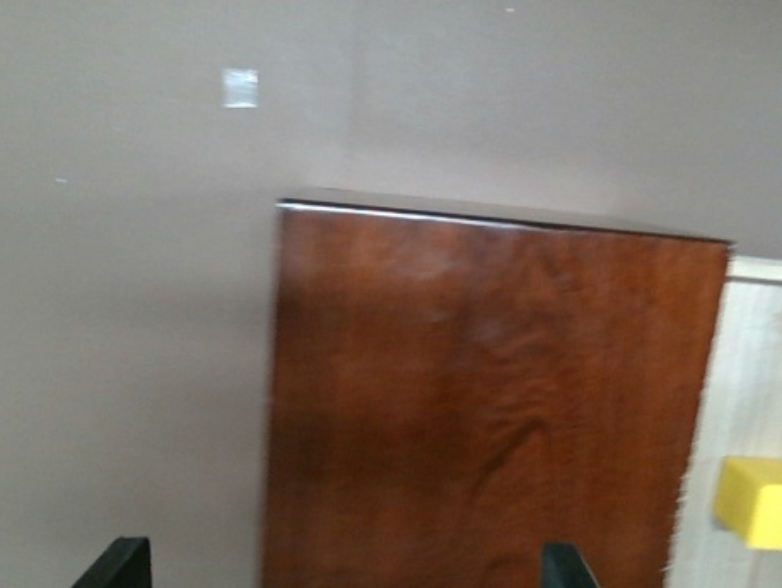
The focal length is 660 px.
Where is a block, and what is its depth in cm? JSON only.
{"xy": [769, 501], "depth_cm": 45.8}
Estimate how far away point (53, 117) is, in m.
0.532
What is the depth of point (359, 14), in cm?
53.1
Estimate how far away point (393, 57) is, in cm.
53.9
